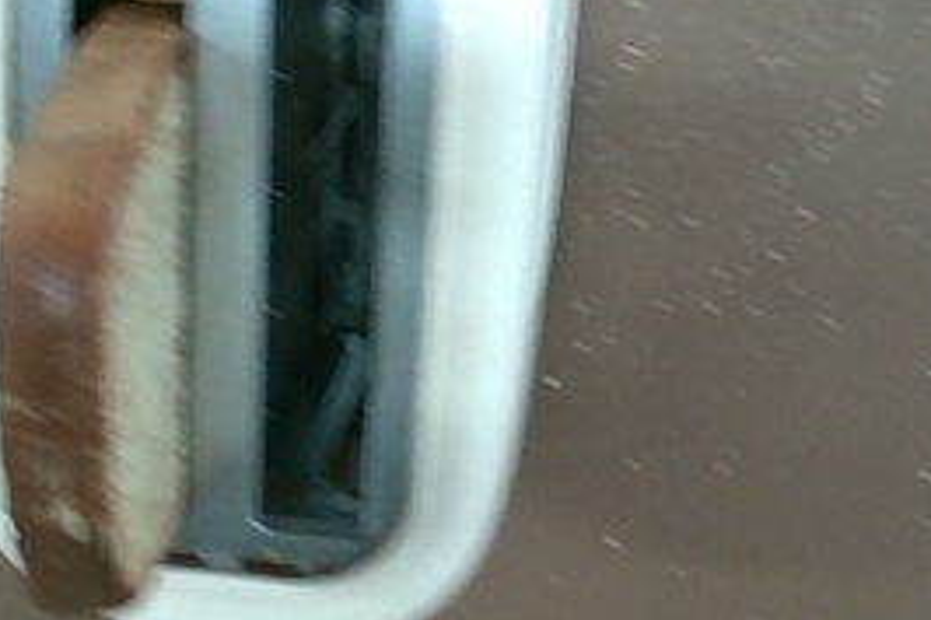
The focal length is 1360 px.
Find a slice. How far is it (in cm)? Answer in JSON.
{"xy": [85, 313], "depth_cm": 21.8}
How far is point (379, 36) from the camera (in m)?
0.279
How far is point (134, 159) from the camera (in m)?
0.236
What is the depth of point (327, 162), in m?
0.292
